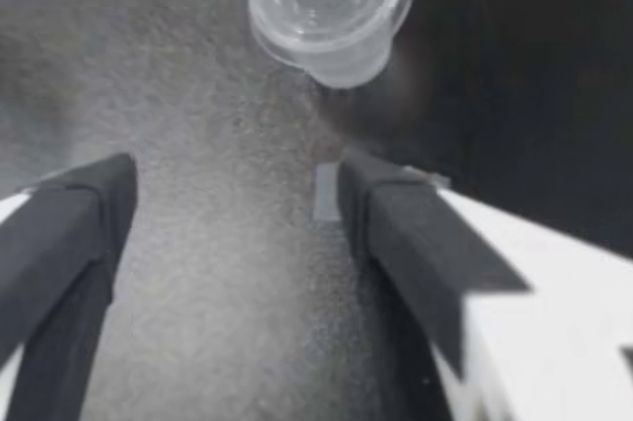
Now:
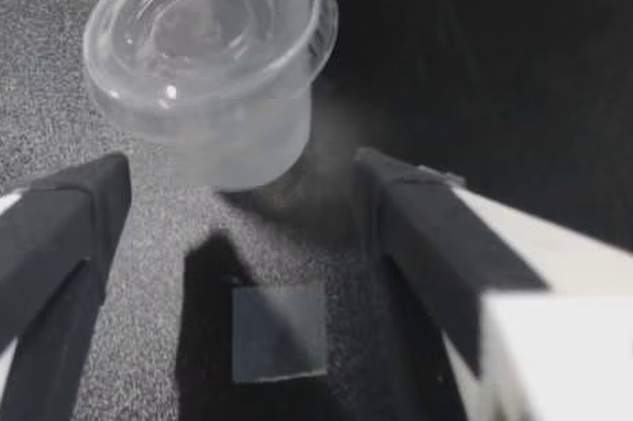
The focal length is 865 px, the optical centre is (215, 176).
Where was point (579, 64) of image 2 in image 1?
[560, 35]
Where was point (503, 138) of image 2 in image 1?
[507, 77]
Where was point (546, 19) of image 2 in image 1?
[542, 7]
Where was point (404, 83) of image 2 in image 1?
[445, 41]
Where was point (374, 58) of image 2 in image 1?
[427, 25]
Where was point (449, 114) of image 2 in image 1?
[473, 61]
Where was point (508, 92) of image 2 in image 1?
[513, 50]
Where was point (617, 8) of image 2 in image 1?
[588, 2]
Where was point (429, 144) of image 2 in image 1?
[458, 78]
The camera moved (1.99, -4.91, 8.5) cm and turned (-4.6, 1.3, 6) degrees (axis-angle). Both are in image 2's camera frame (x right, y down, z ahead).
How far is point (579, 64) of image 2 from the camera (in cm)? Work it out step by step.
In image 1: (560, 35)
Lens distortion: small
With the camera's turn undone = (560, 35) rotated by (4.6, -1.3, -6) degrees = (523, -71)
Shift in y = -71 - 64 = -135 px
Pixels from centre = -71 - 176 = -247 px
Depth = (focal length × move down - pixels from centre × move ahead) / shift = (865 × (-4.91) - (-247) × 8.5) / (-135) = (-4247.15 - (-2099.5)) / (-135) = -2147.65 / (-135) = 15.9 cm
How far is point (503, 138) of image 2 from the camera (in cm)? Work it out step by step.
In image 1: (507, 77)
Lens distortion: small
With the camera's turn undone = (507, 77) rotated by (4.6, -1.3, -6) degrees = (474, -22)
Shift in y = -22 - 138 = -160 px
Pixels from centre = -22 - 176 = -198 px
Depth = (focal length × move down - pixels from centre × move ahead) / shift = (865 × (-4.91) - (-198) × 8.5) / (-160) = (-4247.15 - (-1683)) / (-160) = -2564.15 / (-160) = 16.0 cm
